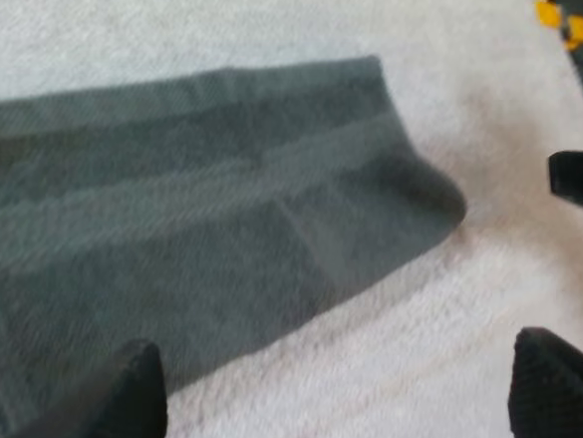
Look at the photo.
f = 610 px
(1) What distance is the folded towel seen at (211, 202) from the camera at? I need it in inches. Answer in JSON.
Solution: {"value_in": 11.8}
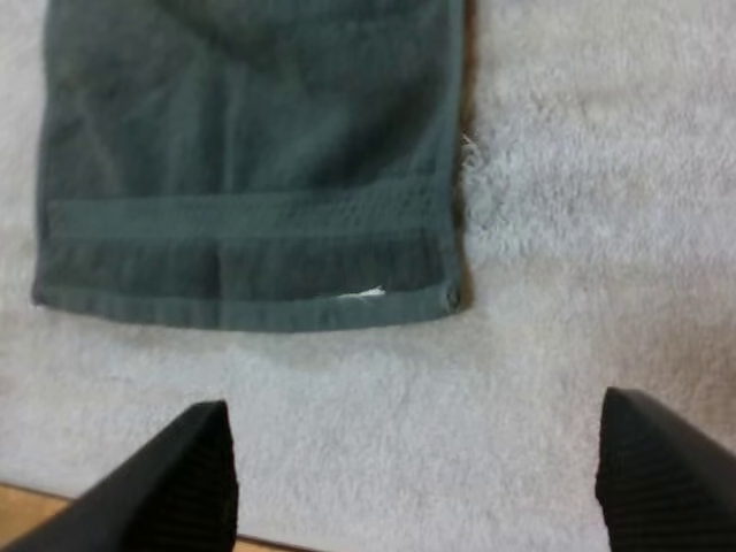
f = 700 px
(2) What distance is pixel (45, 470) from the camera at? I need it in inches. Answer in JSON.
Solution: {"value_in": 17.2}
